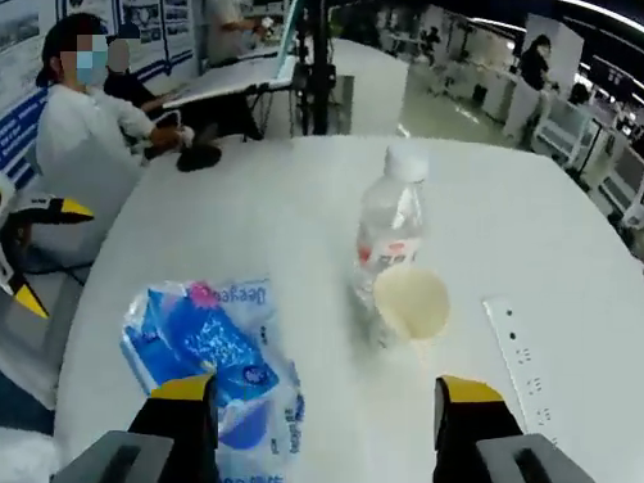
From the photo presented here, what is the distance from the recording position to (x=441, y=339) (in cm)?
26.5

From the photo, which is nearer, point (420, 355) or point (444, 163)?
point (420, 355)

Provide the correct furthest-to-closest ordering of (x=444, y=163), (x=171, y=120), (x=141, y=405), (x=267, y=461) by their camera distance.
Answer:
(x=171, y=120), (x=444, y=163), (x=141, y=405), (x=267, y=461)

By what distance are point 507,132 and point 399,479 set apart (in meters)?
3.765

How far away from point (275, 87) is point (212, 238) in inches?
12.14

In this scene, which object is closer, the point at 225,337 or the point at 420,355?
the point at 225,337

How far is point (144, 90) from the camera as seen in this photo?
1.468 metres

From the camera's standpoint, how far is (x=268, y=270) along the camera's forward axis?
331 mm

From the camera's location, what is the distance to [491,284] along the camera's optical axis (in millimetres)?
314

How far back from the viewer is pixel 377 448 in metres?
0.189

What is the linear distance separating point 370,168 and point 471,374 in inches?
15.20

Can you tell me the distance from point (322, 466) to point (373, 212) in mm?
228

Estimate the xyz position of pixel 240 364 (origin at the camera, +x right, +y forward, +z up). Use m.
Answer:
(-0.070, 0.209, -0.104)

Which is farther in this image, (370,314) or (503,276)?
(503,276)

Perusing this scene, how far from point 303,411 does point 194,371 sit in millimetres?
99

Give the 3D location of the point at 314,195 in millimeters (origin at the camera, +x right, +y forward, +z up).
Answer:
(-11, 434, 73)

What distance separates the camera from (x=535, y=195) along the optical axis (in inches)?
18.72

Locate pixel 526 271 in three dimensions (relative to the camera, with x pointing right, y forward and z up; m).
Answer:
(0.313, 0.328, -0.041)

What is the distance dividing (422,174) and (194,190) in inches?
16.05

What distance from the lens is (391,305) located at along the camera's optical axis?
0.212 m

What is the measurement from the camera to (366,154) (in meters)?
0.533

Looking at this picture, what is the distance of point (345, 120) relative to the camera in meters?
1.955

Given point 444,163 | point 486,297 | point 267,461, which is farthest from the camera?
point 444,163
